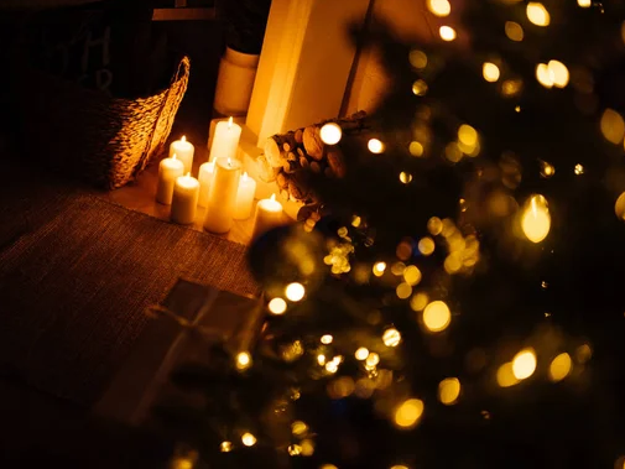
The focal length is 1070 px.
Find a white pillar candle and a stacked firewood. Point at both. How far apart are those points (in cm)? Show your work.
White pillar candle: pixel (223, 196), depth ≈ 252.4 cm
Stacked firewood: pixel (305, 157), depth ≈ 244.9 cm
Offset in the image plane ≈ 20.9 cm
Depth offset = 252.4 − 244.9 = 7.5 cm
Straight-line distance = √(offset in the image plane² + depth offset²) = √(20.9² + 7.5²) = 22.2 cm
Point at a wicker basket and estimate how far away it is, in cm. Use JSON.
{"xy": [95, 126], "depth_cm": 250.2}
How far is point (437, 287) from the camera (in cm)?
166.8
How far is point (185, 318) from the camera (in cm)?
220.0
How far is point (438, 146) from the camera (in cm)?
166.6
